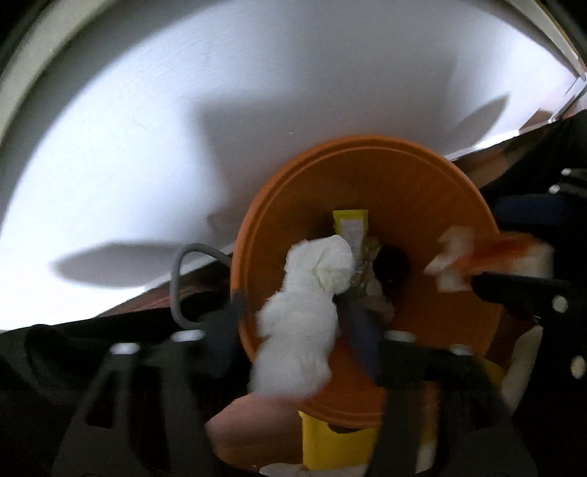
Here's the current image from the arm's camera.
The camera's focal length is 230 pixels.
**depth check: the spot at [259, 254] beyond the spot at [159, 81]?
[A] No [B] Yes**
[B]

**Which one is closer to the lens, the spot at [189, 419] or the spot at [235, 264], in this image?
[A] the spot at [189, 419] [B] the spot at [235, 264]**
[A]

**The spot at [178, 349] nearer to the lens than the spot at [452, 140]?
[A] Yes [B] No**
[A]

**Can you tell how far the spot at [137, 189] is from the camera?
[A] 7.7cm [B] 13.3cm**
[B]

**Tell me how far it is between the spot at [159, 81] and the spot at [178, 349].
[A] 17.9cm [B] 11.8cm**
[B]

